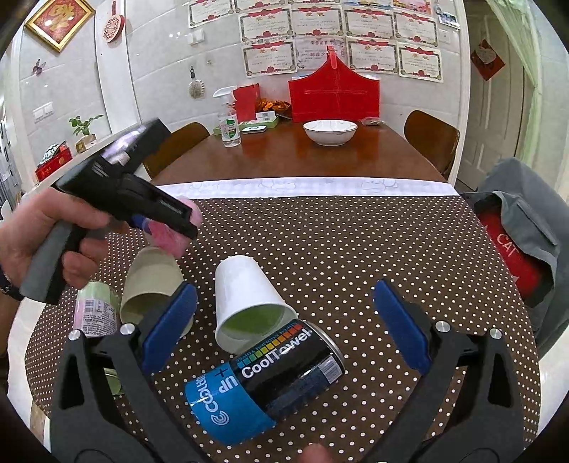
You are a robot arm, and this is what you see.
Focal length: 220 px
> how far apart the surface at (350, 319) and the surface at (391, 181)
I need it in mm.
328
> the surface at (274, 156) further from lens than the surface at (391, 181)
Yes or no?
Yes.
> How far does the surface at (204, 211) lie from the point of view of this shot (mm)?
409
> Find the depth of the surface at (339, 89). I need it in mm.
838
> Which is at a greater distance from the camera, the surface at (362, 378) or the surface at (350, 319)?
surface at (350, 319)
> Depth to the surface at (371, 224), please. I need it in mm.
329
